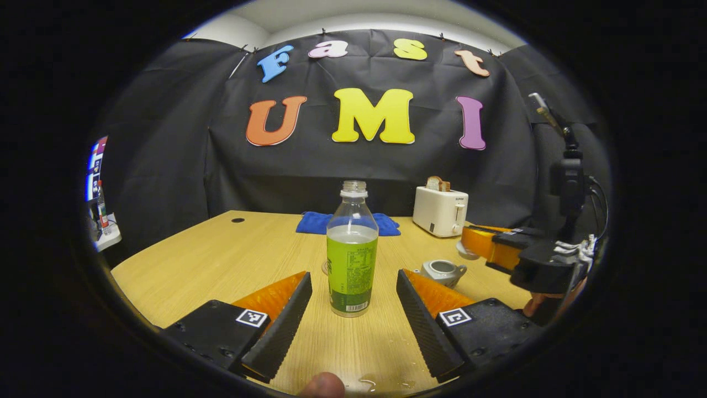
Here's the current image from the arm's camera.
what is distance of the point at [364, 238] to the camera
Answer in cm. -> 17.0
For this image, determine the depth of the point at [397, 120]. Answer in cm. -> 62.0
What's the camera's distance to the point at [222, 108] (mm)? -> 612
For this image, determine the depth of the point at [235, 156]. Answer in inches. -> 25.9
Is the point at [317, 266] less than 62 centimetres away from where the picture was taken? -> Yes
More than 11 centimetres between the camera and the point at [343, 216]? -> Yes
